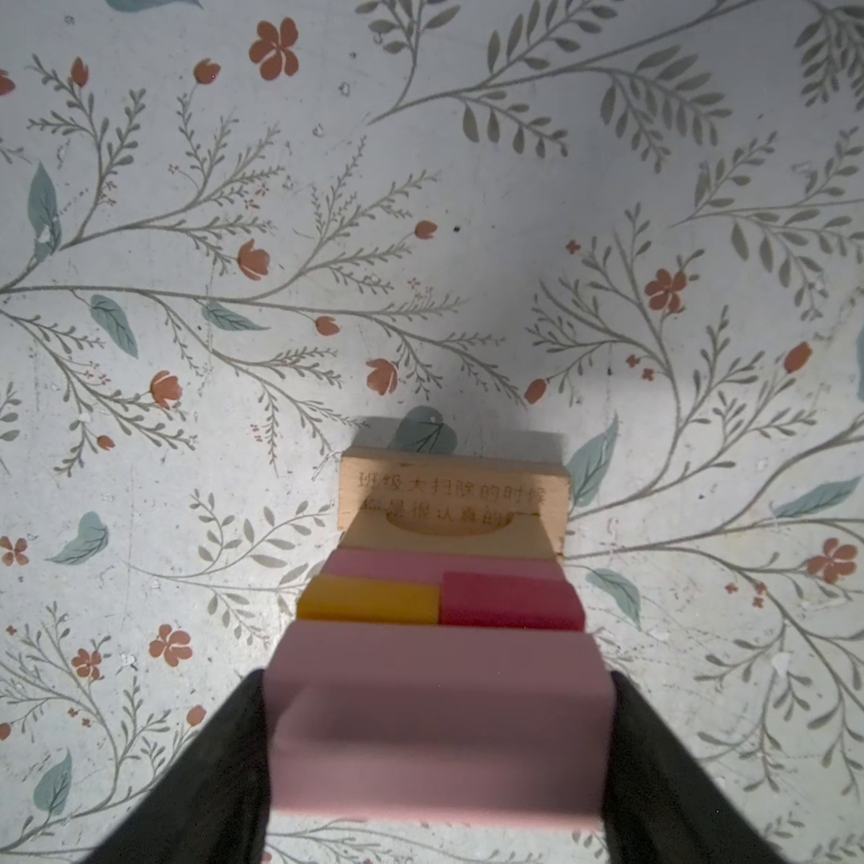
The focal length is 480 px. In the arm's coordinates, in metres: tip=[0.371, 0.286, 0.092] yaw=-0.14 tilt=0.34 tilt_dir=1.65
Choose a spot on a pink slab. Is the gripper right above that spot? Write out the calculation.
Pink slab: pixel (442, 724)
Where the gripper would land: (434, 698)
Offset right in the image ≈ 0.003 m
Offset up in the image ≈ 0.003 m
Image right, in the arm's axes = (cos(yaw), sin(yaw)) = (cos(-0.14), sin(-0.14)) = (0.990, -0.140)
Image up, in the arm's axes = (-sin(yaw), cos(yaw)) = (0.140, 0.990)
Move = offset right · image right + offset up · image up = 0.003 · (0.990, -0.140) + 0.003 · (0.140, 0.990) = (0.003, 0.003) m
New position = tip + move = (0.371, 0.286) + (0.003, 0.003) = (0.374, 0.289) m
Length of the move = √(0.003² + 0.003²) = 0.004 m
Lined up (within 0.02 m)? 0.004 < 0.02, so yes
